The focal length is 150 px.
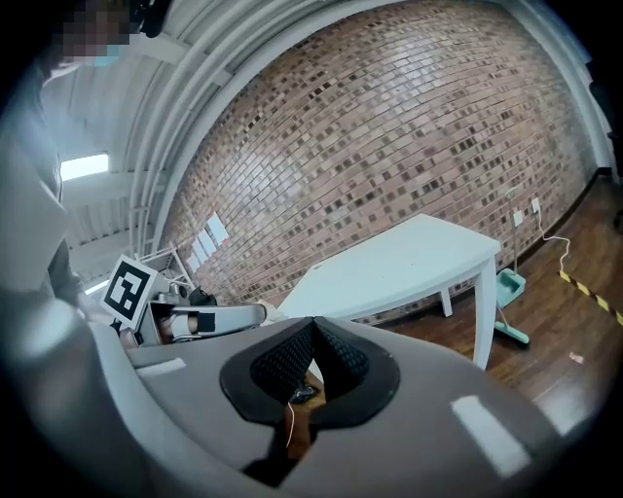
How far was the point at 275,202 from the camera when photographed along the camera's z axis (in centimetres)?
101.9

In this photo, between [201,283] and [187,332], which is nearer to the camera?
[187,332]

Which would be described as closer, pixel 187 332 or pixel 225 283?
pixel 187 332

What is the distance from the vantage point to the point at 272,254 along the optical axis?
1.16 meters

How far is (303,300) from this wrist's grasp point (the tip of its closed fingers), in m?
0.52

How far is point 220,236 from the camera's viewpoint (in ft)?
4.36

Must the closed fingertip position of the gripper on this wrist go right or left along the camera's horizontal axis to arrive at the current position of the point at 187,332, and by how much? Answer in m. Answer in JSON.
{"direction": "left", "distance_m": 0.116}

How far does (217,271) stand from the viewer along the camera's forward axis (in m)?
1.52

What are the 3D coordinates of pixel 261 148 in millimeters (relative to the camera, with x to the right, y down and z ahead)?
(-382, -720, 933)

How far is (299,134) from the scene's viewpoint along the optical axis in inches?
32.44

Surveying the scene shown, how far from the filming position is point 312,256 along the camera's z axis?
1.04 meters

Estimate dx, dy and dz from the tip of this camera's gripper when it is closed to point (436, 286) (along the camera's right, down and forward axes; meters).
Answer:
(0.303, 0.045, 0.178)

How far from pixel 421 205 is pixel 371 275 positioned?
0.59m

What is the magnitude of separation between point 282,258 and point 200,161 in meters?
1.35

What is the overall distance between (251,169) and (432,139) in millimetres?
1225

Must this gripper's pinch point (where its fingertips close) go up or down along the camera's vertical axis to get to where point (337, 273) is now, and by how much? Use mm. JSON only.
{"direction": "down", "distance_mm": 77}

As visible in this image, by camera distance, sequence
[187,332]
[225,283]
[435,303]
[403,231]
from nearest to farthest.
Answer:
[187,332]
[403,231]
[435,303]
[225,283]

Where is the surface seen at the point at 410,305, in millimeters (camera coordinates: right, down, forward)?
(701, 435, 906)

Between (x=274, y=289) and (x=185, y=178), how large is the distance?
66.10 inches

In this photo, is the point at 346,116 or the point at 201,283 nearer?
the point at 346,116

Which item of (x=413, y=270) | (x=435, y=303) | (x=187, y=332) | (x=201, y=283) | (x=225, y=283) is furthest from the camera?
(x=201, y=283)

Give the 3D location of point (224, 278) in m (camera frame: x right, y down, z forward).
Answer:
(-1.012, 0.375, 1.504)

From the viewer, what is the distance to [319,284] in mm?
662

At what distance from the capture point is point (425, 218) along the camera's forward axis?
608mm

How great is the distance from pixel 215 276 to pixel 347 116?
2.00 m

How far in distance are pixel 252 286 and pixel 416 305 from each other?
1.42m

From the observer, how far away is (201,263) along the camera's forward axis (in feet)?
5.26
